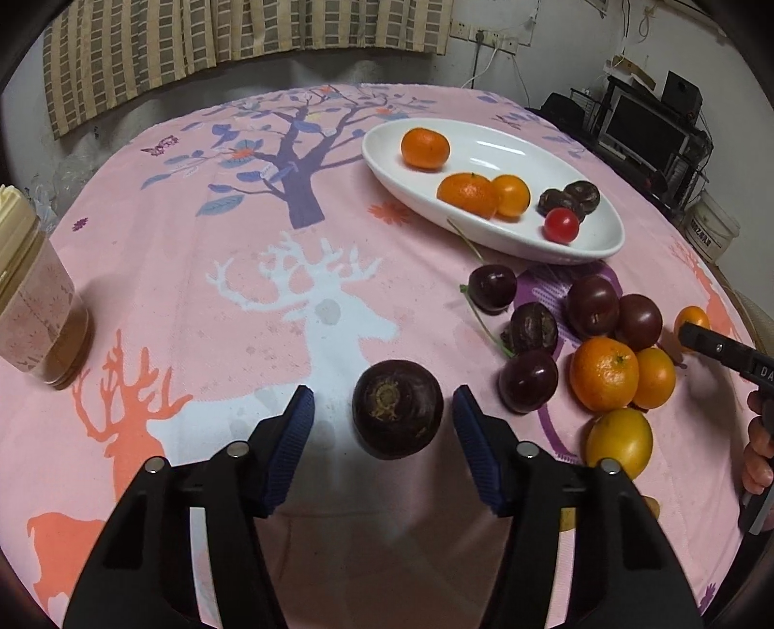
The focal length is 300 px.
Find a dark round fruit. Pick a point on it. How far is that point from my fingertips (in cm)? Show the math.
Where the fingertips would meet: at (382, 396), depth ≈ 13.1 cm
Dark round fruit: at (397, 409), depth ≈ 10.7 cm
Forward = object depth - fingertip depth = 10.7 - 13.1 = -2.4 cm
Right of the fingertips ≈ 0.6 cm
Down from the fingertips ≈ -0.1 cm
Straight-line distance = √(forward² + right² + down²) = √((-2.4)² + 0.6² + (-0.1)²) = 2.5 cm
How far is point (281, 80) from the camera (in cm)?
73.1
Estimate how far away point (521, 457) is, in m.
0.069
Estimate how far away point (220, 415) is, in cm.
11.6
